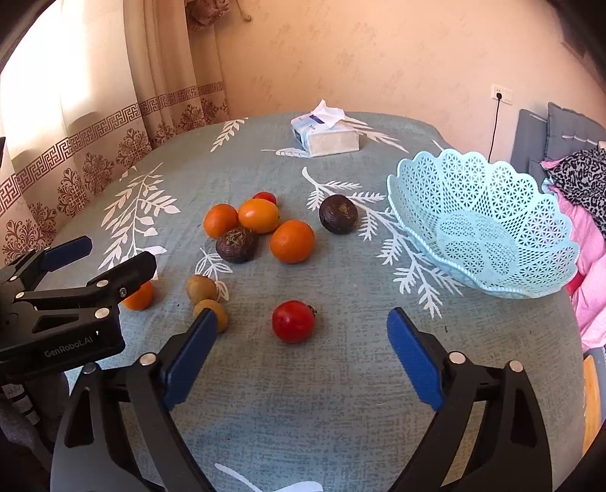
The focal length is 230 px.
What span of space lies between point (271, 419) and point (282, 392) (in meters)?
0.019

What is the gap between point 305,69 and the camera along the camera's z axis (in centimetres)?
87.5

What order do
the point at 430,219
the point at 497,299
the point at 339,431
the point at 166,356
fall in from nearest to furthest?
1. the point at 166,356
2. the point at 339,431
3. the point at 497,299
4. the point at 430,219

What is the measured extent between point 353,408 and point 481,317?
0.416ft

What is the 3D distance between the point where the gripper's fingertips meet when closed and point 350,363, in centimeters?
5.2

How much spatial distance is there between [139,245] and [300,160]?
27.4cm

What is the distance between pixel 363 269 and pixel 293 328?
0.085m

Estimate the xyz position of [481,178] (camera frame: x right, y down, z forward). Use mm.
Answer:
(230, -89, 220)

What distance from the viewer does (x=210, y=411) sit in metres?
0.116

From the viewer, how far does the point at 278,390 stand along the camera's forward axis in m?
0.128

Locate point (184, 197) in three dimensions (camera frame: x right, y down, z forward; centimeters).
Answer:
(-17.8, -7.9, 32.3)

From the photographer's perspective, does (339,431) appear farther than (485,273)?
No

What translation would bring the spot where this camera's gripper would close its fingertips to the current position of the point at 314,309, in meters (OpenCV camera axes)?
(0.010, 0.010, 0.045)

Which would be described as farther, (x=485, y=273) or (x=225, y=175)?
(x=225, y=175)

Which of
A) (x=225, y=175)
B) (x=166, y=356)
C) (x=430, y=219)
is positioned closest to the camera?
(x=166, y=356)

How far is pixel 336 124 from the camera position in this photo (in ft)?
1.137

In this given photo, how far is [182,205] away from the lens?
30.7cm

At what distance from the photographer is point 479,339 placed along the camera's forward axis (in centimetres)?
13.0

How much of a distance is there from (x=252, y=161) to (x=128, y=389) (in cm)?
38.6

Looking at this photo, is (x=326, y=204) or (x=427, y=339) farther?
(x=326, y=204)

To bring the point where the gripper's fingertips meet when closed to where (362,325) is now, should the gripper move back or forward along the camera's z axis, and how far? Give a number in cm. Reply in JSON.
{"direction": "forward", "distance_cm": 2.8}

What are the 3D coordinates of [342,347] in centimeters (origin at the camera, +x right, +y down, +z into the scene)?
(2.9, 6.8, 14.7)

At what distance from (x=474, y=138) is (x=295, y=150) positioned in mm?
1224

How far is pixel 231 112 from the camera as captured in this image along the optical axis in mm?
1054

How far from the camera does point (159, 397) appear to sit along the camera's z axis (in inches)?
1.95

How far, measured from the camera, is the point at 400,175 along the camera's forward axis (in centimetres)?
21.9

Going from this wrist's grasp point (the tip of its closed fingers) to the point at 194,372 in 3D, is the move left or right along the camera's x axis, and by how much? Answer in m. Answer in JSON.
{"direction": "left", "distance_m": 0.043}
